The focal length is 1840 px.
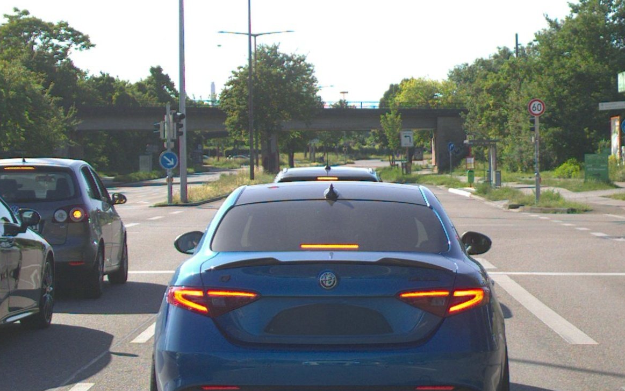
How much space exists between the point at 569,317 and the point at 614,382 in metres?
5.56

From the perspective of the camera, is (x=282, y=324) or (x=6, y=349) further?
(x=6, y=349)

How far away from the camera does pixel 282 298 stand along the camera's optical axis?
29.7 feet

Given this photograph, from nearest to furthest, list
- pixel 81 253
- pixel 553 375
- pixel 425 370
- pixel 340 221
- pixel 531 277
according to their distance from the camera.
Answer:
pixel 425 370 < pixel 340 221 < pixel 553 375 < pixel 81 253 < pixel 531 277

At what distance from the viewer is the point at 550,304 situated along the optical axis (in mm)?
19910

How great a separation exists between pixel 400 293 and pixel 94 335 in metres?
7.53

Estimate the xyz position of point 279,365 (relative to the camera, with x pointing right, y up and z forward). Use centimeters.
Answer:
(-16, -82, 897)

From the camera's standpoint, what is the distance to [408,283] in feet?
29.7

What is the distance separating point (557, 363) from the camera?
1421cm

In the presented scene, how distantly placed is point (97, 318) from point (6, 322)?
3531 millimetres

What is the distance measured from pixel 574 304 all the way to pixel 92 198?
540cm

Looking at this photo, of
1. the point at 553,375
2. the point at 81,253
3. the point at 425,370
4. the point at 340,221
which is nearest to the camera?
the point at 425,370

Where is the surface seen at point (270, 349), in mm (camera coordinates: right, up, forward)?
(-210, -753, 9073)

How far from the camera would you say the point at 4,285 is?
1440cm

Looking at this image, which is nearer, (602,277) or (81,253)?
(81,253)

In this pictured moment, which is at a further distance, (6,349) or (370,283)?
(6,349)

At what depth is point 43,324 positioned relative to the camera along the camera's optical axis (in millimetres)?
16861

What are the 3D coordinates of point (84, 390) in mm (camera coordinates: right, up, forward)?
(-1508, -1281, 12237)

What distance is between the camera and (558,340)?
15.9m

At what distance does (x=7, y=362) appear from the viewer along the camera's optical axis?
46.6 ft

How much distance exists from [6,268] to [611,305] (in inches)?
316

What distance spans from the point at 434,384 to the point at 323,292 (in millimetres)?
702

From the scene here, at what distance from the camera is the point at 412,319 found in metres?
9.03
